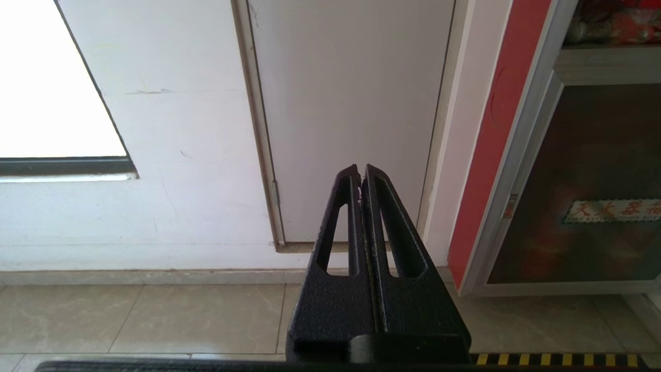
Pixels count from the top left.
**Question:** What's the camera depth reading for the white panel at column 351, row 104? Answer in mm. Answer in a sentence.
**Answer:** The white panel at column 351, row 104 sits 954 mm from the camera.

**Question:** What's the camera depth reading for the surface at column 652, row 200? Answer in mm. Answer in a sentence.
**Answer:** The surface at column 652, row 200 sits 873 mm from the camera.

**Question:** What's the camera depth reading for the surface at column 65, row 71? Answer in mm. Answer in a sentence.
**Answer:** The surface at column 65, row 71 sits 968 mm from the camera.

